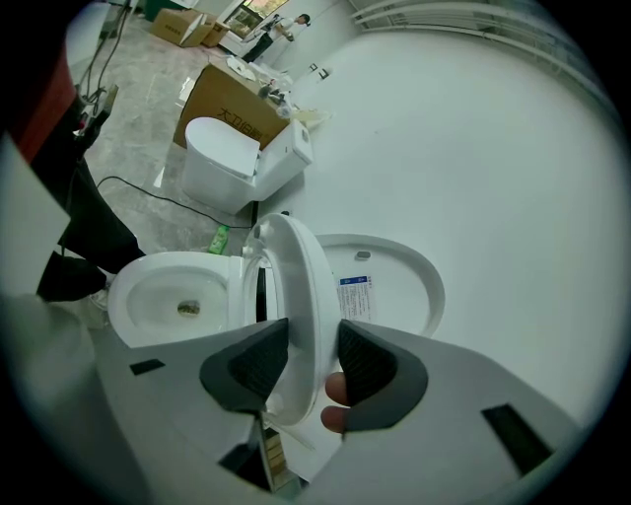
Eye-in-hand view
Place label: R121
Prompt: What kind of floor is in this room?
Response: The floor is grey and shiny, and looks tiled.

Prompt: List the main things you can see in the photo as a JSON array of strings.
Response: ["toilets", "toilet seat or lid", "gripper jaws", "cardboard boxes", "green bottle", "black cable", "person in the background", "white wall"]

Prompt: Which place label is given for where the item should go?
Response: R121

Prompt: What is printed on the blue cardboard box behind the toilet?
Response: The box is brown, not blue; it has dark printed characters.

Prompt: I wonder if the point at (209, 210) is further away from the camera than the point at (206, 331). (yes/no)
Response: yes

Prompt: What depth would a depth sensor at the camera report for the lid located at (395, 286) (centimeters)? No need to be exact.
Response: I'd estimate 36 cm.

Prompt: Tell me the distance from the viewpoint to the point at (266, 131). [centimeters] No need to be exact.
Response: It's 87 cm away.

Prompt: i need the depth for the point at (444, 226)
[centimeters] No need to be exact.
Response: The point at (444, 226) sits about 35 cm away.

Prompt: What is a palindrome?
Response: A palindrome is a word or phrase that reads the same forwards and backwards, such as "level".

